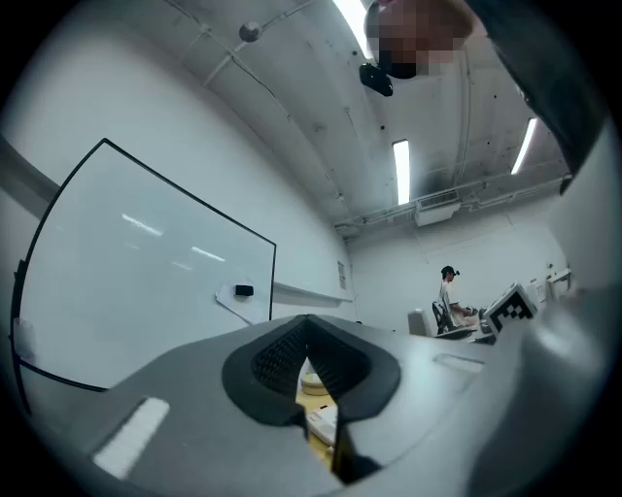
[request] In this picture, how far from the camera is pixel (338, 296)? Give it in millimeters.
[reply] 2501 mm
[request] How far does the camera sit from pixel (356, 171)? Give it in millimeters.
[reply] 2320 mm
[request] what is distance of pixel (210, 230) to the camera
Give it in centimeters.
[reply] 68.0 cm
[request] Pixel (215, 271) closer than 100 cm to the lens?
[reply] yes
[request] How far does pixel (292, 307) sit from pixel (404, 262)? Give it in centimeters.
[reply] 284.5 cm
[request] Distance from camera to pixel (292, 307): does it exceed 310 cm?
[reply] no
